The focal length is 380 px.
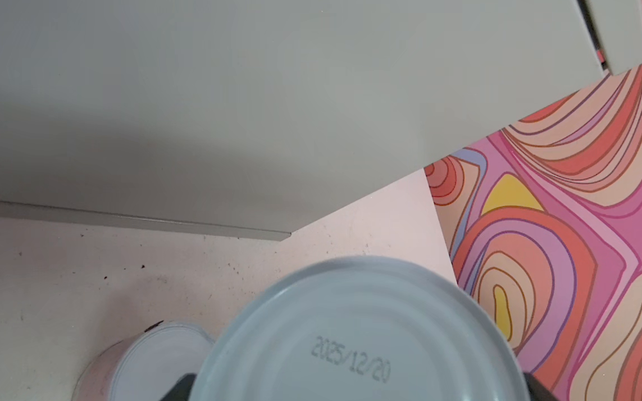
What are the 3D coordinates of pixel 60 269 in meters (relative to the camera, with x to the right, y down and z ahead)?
(-0.177, 0.044, 0.283)

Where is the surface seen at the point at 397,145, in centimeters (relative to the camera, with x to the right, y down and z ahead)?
(5.6, -3.7, 26.1)

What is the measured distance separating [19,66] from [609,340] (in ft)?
2.483

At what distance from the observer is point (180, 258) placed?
344 mm

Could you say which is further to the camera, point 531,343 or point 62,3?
point 531,343

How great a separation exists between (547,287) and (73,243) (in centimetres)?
68.7

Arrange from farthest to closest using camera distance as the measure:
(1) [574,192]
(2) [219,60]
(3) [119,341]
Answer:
(1) [574,192] > (3) [119,341] > (2) [219,60]

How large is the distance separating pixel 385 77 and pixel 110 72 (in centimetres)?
12.3

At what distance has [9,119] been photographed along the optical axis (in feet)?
0.605

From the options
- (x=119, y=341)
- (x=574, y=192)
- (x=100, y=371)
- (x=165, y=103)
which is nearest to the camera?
(x=165, y=103)

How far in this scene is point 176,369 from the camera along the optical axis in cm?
25.4

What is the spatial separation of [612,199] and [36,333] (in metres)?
0.736

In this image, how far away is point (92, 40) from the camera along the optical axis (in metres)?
0.148

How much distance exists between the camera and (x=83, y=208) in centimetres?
28.3

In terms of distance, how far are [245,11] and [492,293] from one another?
0.713m

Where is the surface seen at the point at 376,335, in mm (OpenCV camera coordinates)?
(15, 32, 96)

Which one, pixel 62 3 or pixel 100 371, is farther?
pixel 100 371

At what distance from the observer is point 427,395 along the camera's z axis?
0.289 ft

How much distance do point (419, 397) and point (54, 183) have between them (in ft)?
0.809

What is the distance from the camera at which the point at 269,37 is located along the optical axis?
0.509ft

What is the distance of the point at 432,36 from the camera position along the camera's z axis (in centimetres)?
16.5

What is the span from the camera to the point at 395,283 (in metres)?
0.101

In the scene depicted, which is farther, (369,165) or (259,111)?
(369,165)
